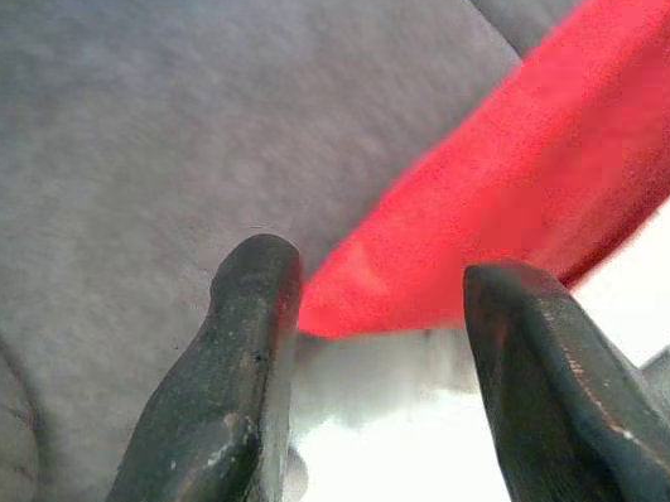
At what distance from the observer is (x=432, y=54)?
41.3 centimetres

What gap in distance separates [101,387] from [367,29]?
0.338 meters

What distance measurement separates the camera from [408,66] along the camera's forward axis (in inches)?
16.03

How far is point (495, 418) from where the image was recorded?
84mm

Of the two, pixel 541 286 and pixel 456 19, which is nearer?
pixel 541 286

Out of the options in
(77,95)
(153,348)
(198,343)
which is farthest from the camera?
(77,95)

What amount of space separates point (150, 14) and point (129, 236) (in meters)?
0.202

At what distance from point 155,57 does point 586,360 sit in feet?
1.391

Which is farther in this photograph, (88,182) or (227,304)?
(88,182)

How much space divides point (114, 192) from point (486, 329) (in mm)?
342

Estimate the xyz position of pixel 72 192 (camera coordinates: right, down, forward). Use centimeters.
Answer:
(-18.9, -4.2, 37.1)

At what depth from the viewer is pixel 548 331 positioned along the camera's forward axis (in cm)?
6.7

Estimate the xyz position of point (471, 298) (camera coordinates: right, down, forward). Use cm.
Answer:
(2.6, 0.9, 9.8)

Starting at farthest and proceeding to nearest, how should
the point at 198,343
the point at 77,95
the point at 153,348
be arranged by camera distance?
the point at 77,95, the point at 153,348, the point at 198,343

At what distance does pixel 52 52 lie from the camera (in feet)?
1.388

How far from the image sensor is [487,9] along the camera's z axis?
0.439m

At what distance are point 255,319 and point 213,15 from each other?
421mm

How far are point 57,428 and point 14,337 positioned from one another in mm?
67

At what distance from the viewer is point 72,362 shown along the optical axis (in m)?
0.344

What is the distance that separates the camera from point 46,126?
0.392 meters

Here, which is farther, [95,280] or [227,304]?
[95,280]

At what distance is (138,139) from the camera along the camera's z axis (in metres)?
0.382

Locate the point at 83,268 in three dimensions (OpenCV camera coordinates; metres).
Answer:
(-0.173, 0.012, 0.355)
